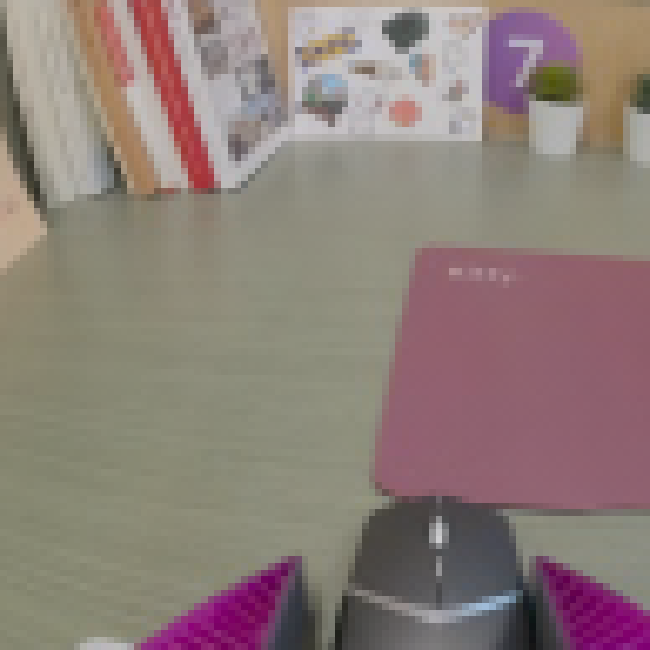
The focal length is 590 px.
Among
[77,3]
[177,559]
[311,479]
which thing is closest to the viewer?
[177,559]

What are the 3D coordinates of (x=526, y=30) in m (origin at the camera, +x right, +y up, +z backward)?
(0.201, 0.314, -0.535)

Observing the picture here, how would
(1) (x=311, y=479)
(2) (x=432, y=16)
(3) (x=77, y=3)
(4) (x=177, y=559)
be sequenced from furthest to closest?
(2) (x=432, y=16), (3) (x=77, y=3), (1) (x=311, y=479), (4) (x=177, y=559)

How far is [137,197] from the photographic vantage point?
547 mm

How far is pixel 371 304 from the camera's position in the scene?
352mm

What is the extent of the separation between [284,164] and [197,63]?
0.145m

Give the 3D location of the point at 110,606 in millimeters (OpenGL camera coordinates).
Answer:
(-88, -108, -200)

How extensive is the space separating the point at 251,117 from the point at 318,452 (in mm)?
407

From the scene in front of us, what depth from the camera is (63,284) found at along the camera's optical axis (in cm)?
41.8

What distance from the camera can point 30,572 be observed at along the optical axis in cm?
21.2

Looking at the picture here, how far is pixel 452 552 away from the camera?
0.585 feet

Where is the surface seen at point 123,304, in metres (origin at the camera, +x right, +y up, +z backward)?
(-0.137, 0.014, -0.382)

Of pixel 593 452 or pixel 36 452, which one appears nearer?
pixel 593 452

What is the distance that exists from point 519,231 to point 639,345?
0.496 ft

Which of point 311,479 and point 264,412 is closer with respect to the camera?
point 311,479

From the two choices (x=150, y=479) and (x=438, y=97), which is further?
(x=438, y=97)

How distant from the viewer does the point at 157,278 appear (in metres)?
0.407

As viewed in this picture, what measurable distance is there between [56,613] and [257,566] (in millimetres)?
88

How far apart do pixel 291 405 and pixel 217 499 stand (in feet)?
0.209

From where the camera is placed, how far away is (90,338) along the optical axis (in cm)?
35.3

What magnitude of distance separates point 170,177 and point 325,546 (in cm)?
41.4

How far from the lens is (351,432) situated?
26.6 cm

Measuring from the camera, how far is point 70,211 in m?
0.545
